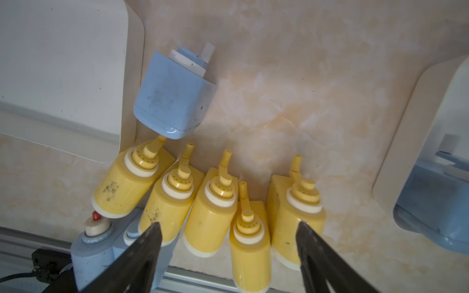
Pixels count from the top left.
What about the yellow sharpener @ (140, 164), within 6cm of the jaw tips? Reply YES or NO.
NO
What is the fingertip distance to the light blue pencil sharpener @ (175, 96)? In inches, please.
Estimated at 4.5in.
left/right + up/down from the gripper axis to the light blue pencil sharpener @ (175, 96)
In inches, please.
It's 2.0in left and 2.2in up in the gripper's frame.
